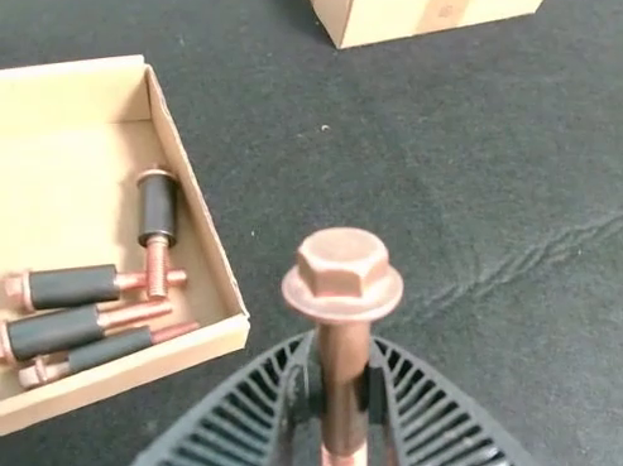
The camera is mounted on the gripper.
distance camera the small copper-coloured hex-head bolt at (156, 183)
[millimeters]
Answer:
approximately 298 mm
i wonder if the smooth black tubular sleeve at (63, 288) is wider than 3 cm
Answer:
no
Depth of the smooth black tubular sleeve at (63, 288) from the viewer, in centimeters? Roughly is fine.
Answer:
approximately 26 cm
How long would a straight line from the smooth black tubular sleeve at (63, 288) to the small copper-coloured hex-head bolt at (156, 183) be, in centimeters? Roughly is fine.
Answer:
approximately 7 cm
